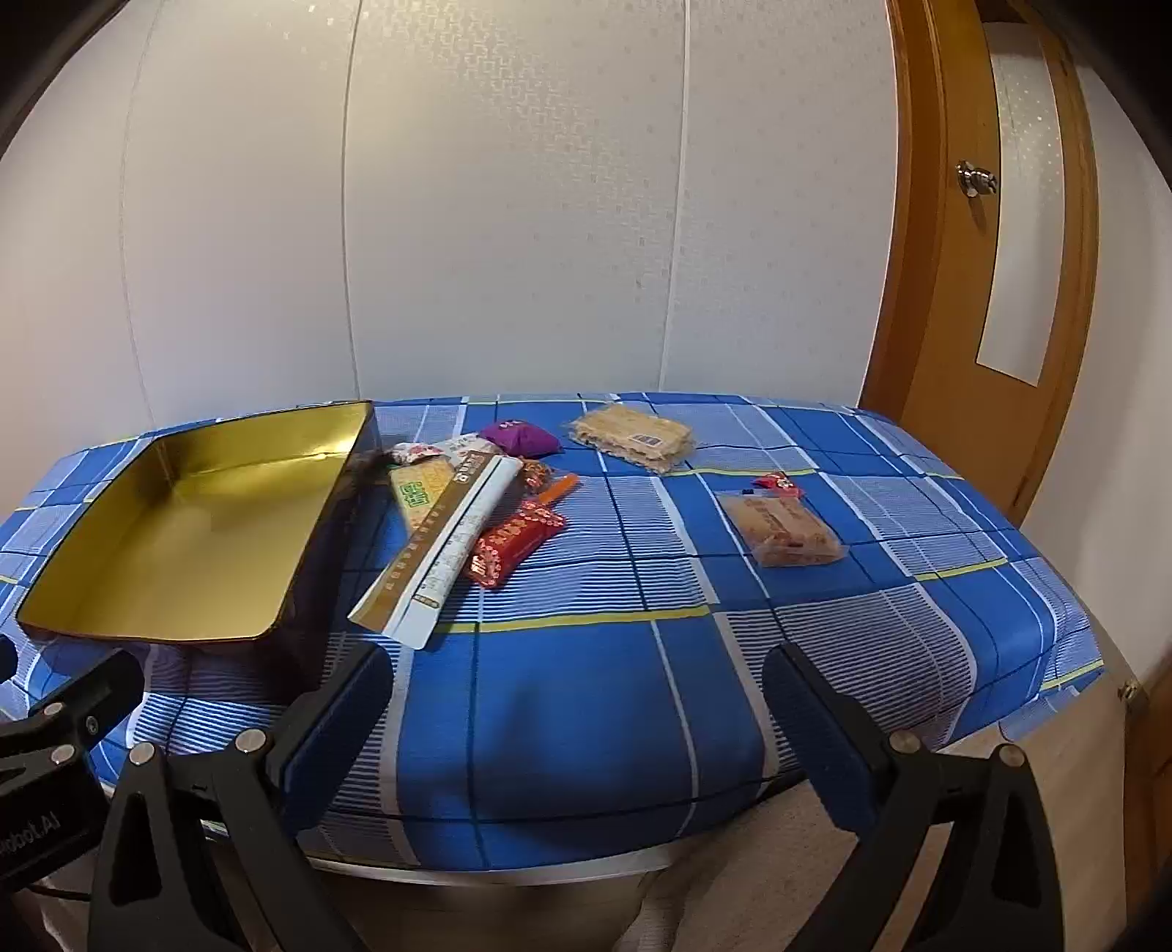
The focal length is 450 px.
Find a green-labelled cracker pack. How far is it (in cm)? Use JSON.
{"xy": [418, 495], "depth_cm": 31.0}
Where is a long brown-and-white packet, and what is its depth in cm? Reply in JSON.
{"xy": [440, 550], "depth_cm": 25.4}
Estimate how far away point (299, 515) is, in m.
0.31
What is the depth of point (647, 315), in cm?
52.8
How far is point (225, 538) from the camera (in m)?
0.28
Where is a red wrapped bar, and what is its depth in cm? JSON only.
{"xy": [517, 546], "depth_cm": 28.0}
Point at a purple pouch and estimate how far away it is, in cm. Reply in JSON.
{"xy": [521, 438], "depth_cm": 37.5}
